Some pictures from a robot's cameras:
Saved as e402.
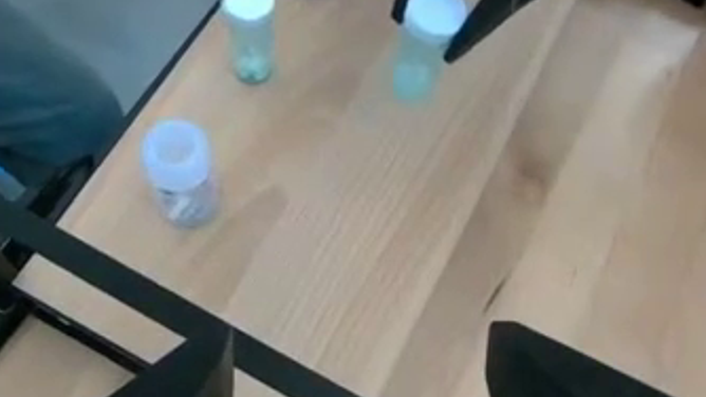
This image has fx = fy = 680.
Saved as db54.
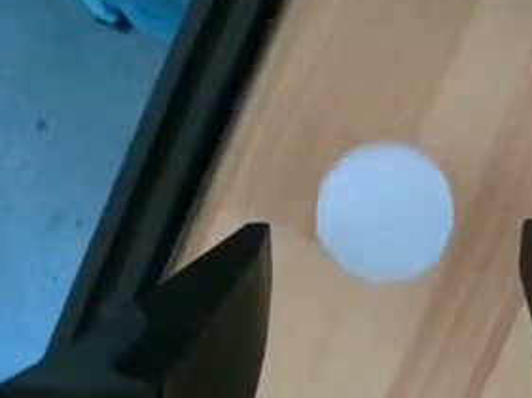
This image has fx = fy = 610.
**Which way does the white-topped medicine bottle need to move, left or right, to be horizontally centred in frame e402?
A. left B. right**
B

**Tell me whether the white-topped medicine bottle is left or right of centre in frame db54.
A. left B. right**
B

